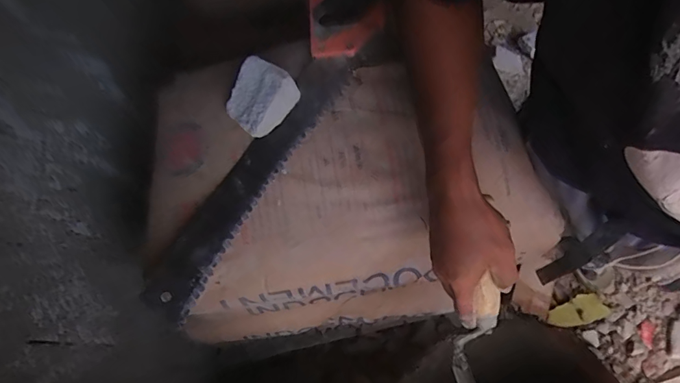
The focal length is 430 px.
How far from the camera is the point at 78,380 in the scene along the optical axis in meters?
0.542

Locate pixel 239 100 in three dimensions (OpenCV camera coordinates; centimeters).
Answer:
(-13.5, -12.3, 57.6)

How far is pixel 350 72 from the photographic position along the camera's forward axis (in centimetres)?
61.3

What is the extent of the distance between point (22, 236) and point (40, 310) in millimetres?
90

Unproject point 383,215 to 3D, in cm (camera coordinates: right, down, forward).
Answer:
(5.8, 3.1, 56.2)

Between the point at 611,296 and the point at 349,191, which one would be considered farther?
the point at 611,296

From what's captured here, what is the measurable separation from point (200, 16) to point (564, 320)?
1244 millimetres

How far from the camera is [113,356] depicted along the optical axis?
64.6 centimetres

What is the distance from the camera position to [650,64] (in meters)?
0.222

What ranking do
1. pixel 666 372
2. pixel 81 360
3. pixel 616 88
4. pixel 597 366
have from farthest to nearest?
1. pixel 666 372
2. pixel 81 360
3. pixel 597 366
4. pixel 616 88

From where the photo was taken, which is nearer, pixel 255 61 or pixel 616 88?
pixel 616 88

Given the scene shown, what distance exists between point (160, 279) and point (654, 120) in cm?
51.1

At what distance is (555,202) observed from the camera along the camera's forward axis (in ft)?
1.919

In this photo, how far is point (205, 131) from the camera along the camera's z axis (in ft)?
1.935

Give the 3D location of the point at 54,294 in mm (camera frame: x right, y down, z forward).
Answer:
(-352, 127, 526)

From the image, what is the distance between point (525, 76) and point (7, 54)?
1.584 metres

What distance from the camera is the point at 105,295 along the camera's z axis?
631 millimetres

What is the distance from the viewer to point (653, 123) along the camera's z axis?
0.823ft

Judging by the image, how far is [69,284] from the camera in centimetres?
55.8

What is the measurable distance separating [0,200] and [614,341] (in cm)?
143.6

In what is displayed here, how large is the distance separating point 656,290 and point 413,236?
1122mm

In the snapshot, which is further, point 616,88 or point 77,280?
point 77,280

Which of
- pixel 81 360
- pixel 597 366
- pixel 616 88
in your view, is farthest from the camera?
pixel 81 360
